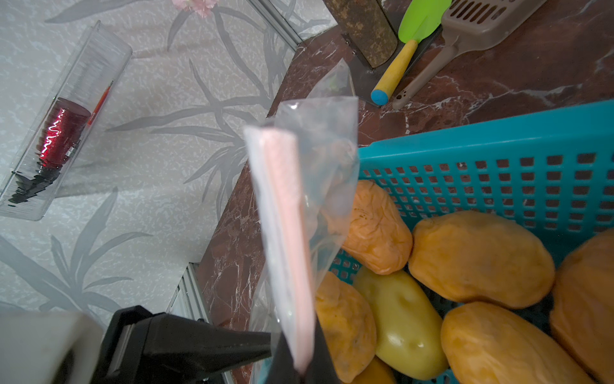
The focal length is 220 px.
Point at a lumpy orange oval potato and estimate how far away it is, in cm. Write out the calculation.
Position in the image: (478, 258)
Endpoints: (476, 300), (490, 214)
Size in pixels = sqrt((490 - 476)**2 + (300 - 214)**2) = 87 px
Actual size ~ 5.9 cm
Distance from the camera = focal length * actual size / size in pixels = 220 * 5.9 / 87 = 14.9 cm
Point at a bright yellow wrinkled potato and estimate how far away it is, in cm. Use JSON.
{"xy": [342, 308], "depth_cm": 15.6}
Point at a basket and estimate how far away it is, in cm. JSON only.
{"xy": [527, 168], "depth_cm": 13.0}
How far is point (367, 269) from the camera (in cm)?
21.4
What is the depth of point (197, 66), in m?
0.565
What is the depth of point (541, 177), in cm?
13.1
